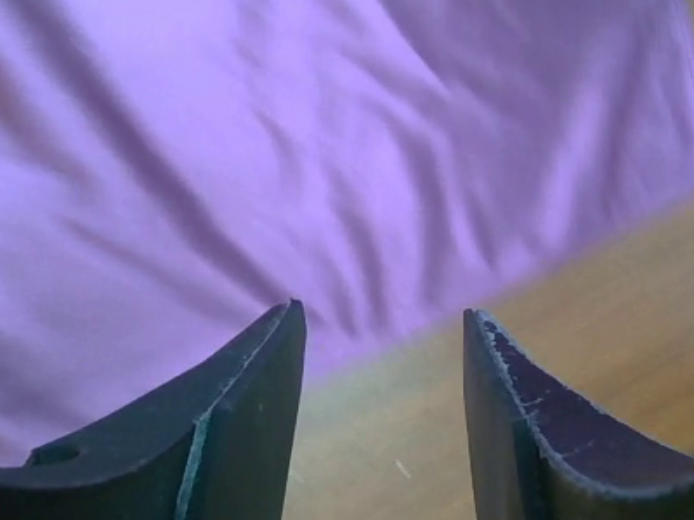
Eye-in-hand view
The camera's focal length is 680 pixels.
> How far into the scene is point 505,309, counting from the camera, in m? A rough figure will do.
0.32 meters, roughly.
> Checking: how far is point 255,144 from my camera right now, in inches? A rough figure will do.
It's 11 inches away.
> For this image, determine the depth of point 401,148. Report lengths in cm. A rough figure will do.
Maybe 29 centimeters.
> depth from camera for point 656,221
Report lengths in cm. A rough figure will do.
35 centimeters, roughly.
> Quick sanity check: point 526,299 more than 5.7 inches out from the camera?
Yep
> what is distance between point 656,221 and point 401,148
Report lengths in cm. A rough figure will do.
Estimated: 16 centimeters.
